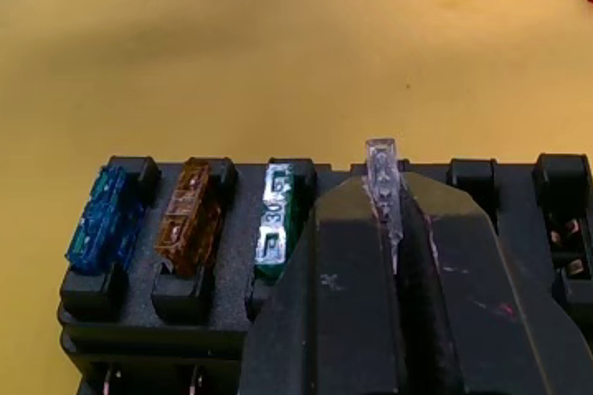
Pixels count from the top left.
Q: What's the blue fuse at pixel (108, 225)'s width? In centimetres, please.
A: ~1.1 centimetres
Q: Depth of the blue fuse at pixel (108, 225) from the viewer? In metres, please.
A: ~0.116 metres
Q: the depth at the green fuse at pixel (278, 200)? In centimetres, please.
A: ~11.6 centimetres
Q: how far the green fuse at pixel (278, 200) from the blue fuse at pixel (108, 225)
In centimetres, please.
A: ~3.0 centimetres
